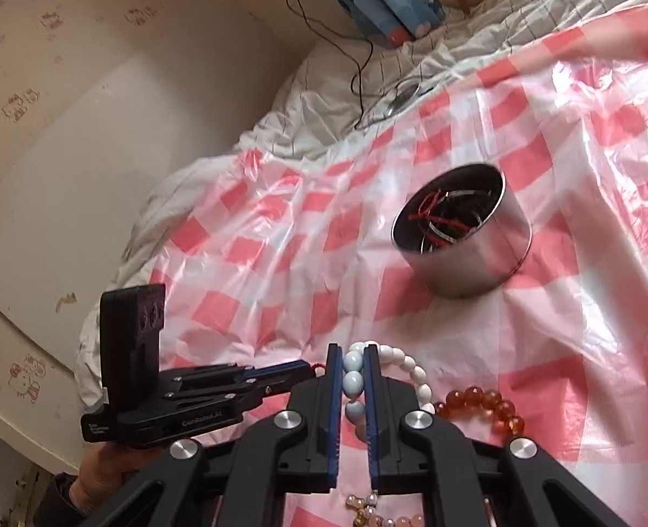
Say whether the surface at 406,111 is located less than 9 inches from the camera that shot this.
1) Yes
2) No
Answer:
2) No
in the picture how much farther away the surface at 380,333 is than the surface at 382,431
1) 5 inches
2) 7 inches
Answer:
2) 7 inches
Distance from camera: which is greater, the surface at 282,145 or the surface at 279,344?
1) the surface at 282,145
2) the surface at 279,344
Answer:
1) the surface at 282,145
Does the surface at 338,147 sit beyond the 20 inches mark from the camera?
1) Yes
2) No
Answer:
1) Yes
What's the 3D distance the surface at 268,267 to the surface at 279,344?
1) 6 inches
2) 13 inches
Answer:
1) 6 inches
What is the distance between the camera and the surface at 268,267?
1) 7 inches
2) 11 inches
3) 20 inches
Answer:
3) 20 inches
